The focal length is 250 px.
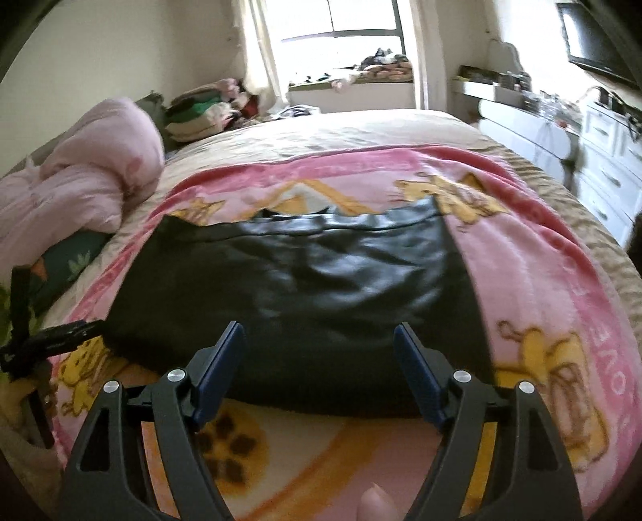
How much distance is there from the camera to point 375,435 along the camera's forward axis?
0.520ft

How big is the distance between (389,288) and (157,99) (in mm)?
2396

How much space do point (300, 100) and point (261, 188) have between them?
237.1 centimetres

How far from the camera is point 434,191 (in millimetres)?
419

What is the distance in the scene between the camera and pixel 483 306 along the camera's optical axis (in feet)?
0.73

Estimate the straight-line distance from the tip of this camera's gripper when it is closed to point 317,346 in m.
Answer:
0.07

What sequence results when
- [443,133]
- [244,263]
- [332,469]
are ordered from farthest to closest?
[443,133] > [244,263] > [332,469]

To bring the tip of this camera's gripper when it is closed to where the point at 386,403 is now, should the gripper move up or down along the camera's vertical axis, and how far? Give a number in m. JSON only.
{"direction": "down", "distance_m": 0.070}

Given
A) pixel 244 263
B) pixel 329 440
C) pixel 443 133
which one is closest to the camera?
pixel 329 440

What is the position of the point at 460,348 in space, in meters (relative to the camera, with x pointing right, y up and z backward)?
(0.111, -0.066, -0.163)

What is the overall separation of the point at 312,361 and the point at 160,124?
89.12 inches

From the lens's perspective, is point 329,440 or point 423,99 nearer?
point 329,440

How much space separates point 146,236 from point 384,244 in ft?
1.85

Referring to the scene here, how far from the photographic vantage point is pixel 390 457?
0.463ft

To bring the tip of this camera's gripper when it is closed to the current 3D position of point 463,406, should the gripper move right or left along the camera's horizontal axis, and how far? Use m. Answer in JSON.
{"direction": "right", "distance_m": 0.042}

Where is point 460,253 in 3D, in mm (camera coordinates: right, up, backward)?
(143, 10, -221)

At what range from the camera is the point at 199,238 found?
1.133ft

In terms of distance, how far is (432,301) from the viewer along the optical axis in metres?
0.19

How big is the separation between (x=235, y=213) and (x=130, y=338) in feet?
1.09

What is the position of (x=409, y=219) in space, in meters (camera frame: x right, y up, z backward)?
(0.109, 0.053, -0.279)

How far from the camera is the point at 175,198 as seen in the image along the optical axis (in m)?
0.64

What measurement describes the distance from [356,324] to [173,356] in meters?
0.18

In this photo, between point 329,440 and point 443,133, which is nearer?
point 329,440

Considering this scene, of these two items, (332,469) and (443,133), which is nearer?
(332,469)

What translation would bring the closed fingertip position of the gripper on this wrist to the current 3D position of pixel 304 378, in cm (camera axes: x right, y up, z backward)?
(-1.2, -5.4, -5.1)

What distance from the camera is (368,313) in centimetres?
20.1

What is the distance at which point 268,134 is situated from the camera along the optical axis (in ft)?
3.81
